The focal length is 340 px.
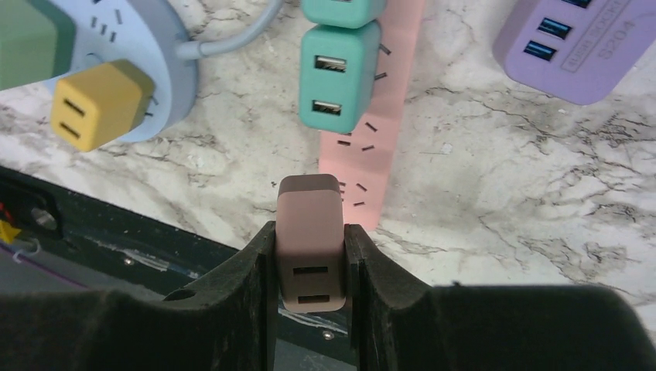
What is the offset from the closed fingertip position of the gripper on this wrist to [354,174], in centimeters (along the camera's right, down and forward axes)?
(2.2, -2.7, 5.8)

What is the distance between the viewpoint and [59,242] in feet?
1.31

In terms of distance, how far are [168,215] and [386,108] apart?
0.805 ft

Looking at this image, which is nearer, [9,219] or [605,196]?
[605,196]

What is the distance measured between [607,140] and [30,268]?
0.64 m

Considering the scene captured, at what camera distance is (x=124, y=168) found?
0.30 metres

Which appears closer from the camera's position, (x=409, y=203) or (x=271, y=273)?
(x=271, y=273)

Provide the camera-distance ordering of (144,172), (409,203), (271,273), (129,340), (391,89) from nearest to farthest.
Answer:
(129,340) → (271,273) → (391,89) → (409,203) → (144,172)

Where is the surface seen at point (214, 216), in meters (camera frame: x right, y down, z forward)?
(-0.105, 0.026, 0.305)

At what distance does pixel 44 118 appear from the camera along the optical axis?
29.2 cm

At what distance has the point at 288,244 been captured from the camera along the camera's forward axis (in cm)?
11.9

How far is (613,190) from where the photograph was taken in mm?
200

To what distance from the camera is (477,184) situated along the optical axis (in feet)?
0.72

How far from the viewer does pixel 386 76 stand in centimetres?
16.9

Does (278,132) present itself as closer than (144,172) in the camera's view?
Yes

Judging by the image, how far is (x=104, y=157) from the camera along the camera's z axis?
0.984 feet

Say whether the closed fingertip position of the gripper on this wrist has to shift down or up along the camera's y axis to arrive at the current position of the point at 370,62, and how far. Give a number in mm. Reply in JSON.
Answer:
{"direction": "up", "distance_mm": 70}

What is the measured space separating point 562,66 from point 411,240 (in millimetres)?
155

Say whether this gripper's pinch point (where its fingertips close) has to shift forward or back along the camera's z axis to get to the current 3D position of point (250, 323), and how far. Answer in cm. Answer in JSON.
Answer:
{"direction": "back", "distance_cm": 6.9}

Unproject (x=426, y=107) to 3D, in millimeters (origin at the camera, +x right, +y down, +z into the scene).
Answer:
(58, -48, 201)

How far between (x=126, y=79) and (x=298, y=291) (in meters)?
0.16

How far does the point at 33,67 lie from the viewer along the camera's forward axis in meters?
0.19

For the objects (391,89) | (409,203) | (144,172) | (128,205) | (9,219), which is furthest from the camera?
(9,219)

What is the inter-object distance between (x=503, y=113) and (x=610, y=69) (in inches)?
2.15

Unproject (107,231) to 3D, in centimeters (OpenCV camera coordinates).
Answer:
(-24.6, 4.8, 36.6)

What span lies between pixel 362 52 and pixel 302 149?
123 millimetres

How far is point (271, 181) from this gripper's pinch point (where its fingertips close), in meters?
0.12
